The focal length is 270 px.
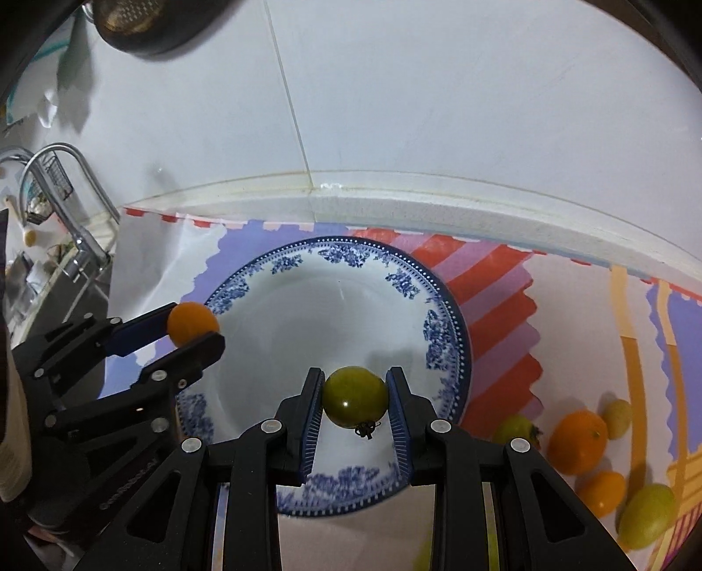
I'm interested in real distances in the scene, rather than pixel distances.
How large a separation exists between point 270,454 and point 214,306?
0.597 feet

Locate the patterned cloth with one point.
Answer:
[505, 281]

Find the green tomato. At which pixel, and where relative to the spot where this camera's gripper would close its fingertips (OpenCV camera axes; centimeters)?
(356, 398), offset (-0.1, 0.1, -2.7)

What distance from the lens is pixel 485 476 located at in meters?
0.061

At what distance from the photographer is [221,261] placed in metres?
0.265

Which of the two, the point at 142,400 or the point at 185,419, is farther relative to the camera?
the point at 185,419

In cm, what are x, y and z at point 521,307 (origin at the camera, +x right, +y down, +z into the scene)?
(13.1, 0.4, 18.5)

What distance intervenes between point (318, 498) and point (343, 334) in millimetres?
111

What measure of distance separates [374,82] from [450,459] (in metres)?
0.221

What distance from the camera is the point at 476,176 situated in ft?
0.622

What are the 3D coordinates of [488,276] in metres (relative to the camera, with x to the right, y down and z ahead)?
(0.111, -0.021, 0.204)

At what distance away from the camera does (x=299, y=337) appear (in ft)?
0.638

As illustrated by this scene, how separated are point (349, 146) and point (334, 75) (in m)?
0.065

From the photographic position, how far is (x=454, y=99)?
14.3cm

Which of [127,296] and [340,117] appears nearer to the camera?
[340,117]

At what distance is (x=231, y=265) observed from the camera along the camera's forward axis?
0.258 m

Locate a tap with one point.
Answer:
[66, 211]

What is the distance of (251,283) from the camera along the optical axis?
0.227 metres

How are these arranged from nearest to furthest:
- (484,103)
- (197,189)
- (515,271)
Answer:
(484,103), (515,271), (197,189)

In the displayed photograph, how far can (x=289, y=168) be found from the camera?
0.234 m
